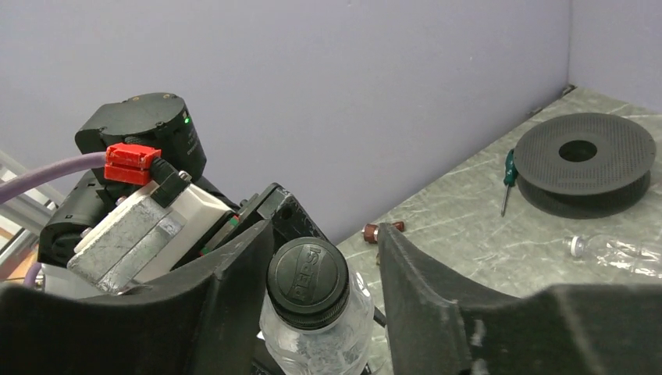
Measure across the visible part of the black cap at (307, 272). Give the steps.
True size ≈ 3.6 cm
Edges: (307, 237), (307, 329)
Apparent size = 329 - 237 = 92 px
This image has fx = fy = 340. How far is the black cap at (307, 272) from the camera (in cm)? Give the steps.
Depth = focal length * true size / apparent size = 340 * 3.6 / 92 = 13.3 cm
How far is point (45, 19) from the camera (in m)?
0.432
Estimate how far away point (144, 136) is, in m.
0.203
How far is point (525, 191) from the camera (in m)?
0.641
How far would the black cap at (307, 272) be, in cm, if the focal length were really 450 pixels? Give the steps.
Depth = focal length * true size / apparent size = 450 * 3.6 / 92 = 17.6 cm
